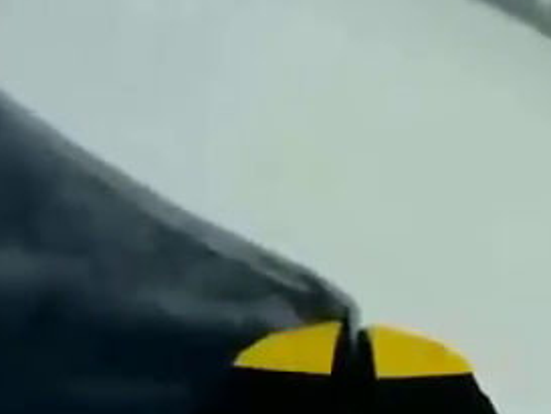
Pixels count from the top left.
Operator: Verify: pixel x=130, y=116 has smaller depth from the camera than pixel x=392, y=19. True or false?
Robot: true
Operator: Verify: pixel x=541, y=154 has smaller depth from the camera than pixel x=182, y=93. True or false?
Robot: false
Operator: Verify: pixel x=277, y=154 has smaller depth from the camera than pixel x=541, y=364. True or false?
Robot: false
